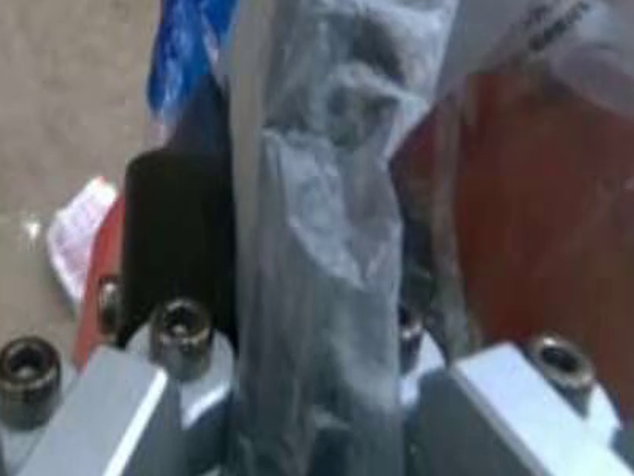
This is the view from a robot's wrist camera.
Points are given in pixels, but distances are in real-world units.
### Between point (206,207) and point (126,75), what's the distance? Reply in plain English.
It's about 37.2 centimeters.

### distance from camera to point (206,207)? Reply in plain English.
About 11.4 centimeters from the camera.

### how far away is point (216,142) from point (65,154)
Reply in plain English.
I'd say 33.9 centimeters.

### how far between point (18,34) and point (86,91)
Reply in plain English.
Around 4.9 centimeters, point to point.

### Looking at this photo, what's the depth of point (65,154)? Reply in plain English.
Looks like 43.3 centimeters.

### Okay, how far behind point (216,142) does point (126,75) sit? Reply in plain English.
That's about 34.4 centimeters.

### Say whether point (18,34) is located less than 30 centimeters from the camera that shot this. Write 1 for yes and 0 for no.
0

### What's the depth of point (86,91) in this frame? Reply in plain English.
Close to 45.0 centimeters.

